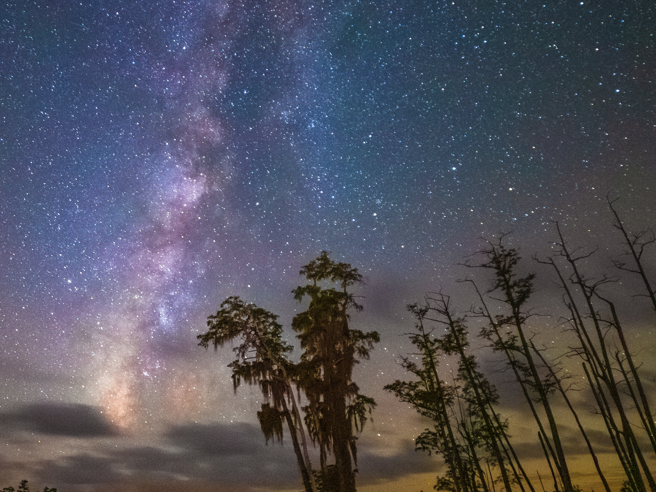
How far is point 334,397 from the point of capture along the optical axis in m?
14.5

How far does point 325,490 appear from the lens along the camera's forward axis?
1370cm

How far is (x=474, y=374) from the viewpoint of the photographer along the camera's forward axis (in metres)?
33.1

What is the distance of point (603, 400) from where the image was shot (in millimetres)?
28863

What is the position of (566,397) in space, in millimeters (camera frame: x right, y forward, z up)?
(12423, 31080, -9167)

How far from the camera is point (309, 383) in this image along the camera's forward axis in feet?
49.3

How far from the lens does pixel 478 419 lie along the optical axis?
35742 mm

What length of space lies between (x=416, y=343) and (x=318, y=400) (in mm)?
18531

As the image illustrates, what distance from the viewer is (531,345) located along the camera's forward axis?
2970 centimetres

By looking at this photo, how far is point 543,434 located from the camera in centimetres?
3099

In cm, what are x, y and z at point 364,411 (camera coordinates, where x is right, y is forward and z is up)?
(86, 1606, -560)

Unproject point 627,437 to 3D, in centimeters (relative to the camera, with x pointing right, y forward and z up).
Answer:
(1357, 2727, -982)

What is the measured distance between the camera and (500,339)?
30.0m
